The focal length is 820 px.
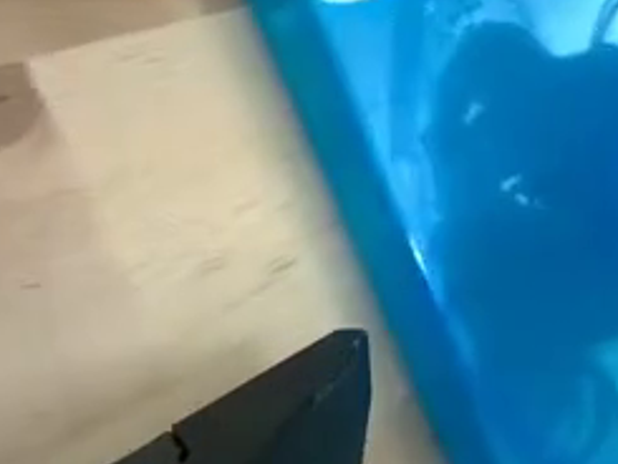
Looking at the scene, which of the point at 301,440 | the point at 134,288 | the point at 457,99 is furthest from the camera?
the point at 457,99

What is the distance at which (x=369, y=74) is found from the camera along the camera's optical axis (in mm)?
125

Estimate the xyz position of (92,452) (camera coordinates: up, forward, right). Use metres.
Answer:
(-0.027, 0.107, -0.025)

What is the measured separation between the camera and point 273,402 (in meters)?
0.084

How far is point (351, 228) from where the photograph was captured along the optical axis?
129 millimetres

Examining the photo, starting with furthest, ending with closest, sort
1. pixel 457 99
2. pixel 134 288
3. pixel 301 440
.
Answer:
pixel 457 99 → pixel 134 288 → pixel 301 440

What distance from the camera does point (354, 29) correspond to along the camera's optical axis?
0.408 feet

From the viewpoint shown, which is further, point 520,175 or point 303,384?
point 520,175

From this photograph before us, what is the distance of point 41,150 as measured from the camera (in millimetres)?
109

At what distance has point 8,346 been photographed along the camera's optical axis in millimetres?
104

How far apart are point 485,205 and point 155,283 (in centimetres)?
5.4

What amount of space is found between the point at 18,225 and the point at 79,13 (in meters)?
0.029

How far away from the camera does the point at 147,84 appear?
11.7cm

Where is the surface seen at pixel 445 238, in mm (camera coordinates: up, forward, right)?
(-1, 129, 22)

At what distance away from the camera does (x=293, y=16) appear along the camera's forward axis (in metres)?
0.122

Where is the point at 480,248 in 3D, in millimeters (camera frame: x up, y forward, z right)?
(-3, 133, 28)

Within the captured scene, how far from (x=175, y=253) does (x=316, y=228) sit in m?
0.023

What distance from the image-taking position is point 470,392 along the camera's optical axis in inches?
5.05

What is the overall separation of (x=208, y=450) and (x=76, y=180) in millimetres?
48

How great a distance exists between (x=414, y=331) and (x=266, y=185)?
32 millimetres

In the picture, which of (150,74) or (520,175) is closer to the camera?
(150,74)

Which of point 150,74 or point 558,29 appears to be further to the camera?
point 558,29

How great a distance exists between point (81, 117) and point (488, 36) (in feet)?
0.223
